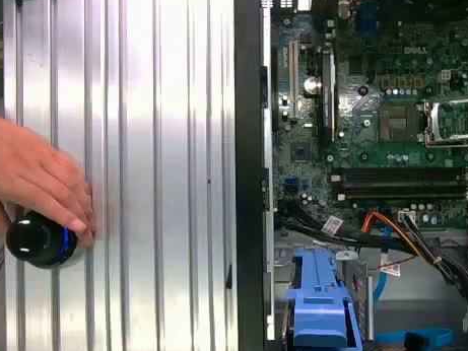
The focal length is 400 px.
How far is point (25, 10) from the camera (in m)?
0.470
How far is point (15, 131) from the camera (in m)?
0.424
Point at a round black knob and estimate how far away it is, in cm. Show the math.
Position in the image: (38, 240)
Edges: (31, 263), (53, 221)
Apparent size = √((53 − 31)² + (263 − 221)²) = 47 px
Physical size ≈ 4.9 cm
Depth = focal length × physical size ÷ apparent size = 400 × 4.9 ÷ 47 = 41.7 cm
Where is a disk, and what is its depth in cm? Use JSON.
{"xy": [325, 342], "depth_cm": 13.1}
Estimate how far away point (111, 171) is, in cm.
46.6
